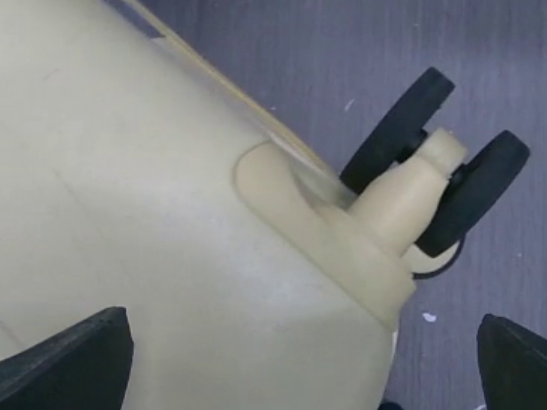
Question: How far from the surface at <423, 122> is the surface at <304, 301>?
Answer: ~8.2 cm

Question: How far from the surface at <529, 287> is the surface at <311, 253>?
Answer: ~26.0 cm

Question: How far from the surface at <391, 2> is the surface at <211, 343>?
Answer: ~31.4 cm

